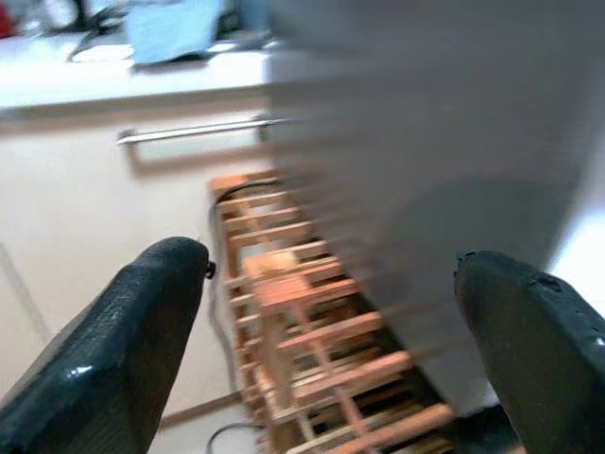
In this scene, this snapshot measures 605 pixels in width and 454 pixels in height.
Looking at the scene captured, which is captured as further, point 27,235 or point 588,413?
point 27,235

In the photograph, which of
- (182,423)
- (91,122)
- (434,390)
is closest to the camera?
(434,390)

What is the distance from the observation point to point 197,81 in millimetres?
463

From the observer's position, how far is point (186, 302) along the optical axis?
3.39 inches

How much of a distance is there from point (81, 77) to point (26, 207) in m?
0.188

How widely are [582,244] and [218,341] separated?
670mm

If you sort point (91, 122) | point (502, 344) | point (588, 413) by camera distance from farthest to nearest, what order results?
point (91, 122)
point (502, 344)
point (588, 413)

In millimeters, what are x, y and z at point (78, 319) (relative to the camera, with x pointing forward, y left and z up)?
(62, 36, -16)

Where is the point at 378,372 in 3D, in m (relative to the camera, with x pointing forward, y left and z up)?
(0.302, -0.064, -0.121)

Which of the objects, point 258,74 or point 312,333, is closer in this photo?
point 312,333

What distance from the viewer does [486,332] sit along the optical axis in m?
0.088

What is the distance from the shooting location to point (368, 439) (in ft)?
0.867

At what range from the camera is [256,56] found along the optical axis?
49.4cm

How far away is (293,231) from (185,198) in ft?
0.598

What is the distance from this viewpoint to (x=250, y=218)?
1.650 ft

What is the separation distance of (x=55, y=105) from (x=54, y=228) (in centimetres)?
16.8

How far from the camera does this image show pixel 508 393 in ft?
0.263

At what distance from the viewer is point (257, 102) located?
51.2 cm

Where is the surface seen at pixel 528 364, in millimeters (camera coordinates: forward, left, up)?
(74, -46, -28)

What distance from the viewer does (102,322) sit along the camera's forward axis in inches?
2.38

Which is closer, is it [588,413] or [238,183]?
[588,413]

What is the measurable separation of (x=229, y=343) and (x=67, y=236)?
365 mm

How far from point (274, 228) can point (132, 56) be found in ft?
0.879
